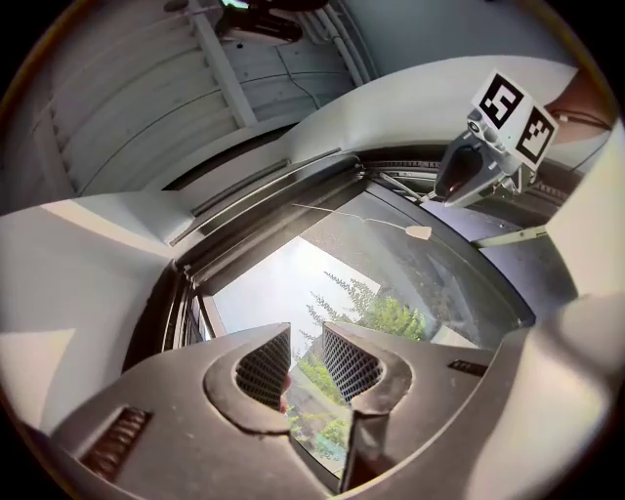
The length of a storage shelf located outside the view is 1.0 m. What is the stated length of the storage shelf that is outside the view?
1.0 m
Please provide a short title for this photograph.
Gripper Facing a Glass Panel
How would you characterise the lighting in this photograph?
Bright light falls on the pale surfaces and the glass, while the upper left area is noticeably dimmer.
Please report the distance between the lens and the point at <264, 187>.
45 cm
Please identify which of the point at <376, 198> and the point at <400, 141> is nearest the camera.
the point at <400, 141>
Tell me how far into the scene the point at <291, 186> sits, measured from the camera.
41 cm
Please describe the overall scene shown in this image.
A wide-angle view looks past two gripper fingers with textured inner pads towards a dark-framed glass panel, with green foliage and bright sky visible in the glass. Pale curved surfaces surround the panel, and a device bearing black-and-white square markers is at the upper right. A grey, ribbed surface with beams and pipes appears at the upper left.
Tell me how far into the scene the slim bar located at <242, 187> sits, measured from the camera.
86 cm
